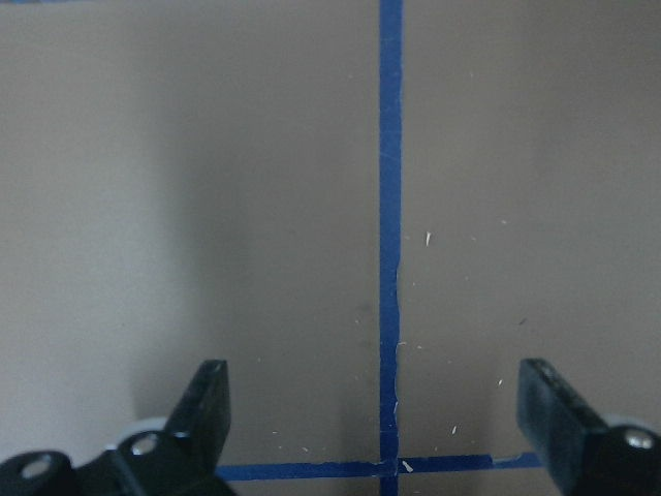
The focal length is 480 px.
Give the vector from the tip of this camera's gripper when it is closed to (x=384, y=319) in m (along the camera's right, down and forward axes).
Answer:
(0.011, -0.003, 0.078)

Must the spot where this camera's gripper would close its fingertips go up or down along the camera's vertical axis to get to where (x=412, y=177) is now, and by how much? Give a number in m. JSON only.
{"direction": "up", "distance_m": 0.070}

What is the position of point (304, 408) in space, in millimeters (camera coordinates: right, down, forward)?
(-18, 84, 249)

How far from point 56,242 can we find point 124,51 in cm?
9.3

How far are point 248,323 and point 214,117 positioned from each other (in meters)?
0.099

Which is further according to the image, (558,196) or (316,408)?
(316,408)

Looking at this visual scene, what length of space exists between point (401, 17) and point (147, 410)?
0.738 ft

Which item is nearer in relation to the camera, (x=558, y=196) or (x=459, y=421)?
(x=558, y=196)

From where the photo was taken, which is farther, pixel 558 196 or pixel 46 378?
pixel 46 378

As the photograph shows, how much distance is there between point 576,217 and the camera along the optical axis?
22.6 cm

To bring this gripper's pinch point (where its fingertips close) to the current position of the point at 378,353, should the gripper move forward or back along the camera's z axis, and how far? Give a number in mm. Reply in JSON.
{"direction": "forward", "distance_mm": 83}

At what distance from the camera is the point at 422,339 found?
0.240 metres

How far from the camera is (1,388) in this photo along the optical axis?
245 millimetres

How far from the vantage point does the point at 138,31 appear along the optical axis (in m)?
0.203

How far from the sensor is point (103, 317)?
235 mm

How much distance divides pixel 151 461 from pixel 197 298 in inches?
5.74

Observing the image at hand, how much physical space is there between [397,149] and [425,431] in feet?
0.482

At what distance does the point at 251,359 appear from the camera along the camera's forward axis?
0.794ft

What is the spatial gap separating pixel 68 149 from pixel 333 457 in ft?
0.654

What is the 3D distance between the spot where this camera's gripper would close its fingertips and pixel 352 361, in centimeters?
8.6

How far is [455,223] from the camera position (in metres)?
0.226

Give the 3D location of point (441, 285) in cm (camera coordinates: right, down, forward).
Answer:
(5.0, 1.9, 23.3)

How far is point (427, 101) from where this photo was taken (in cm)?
21.1

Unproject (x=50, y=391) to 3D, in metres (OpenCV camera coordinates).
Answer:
(-0.147, 0.074, 0.245)

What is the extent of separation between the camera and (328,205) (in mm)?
223
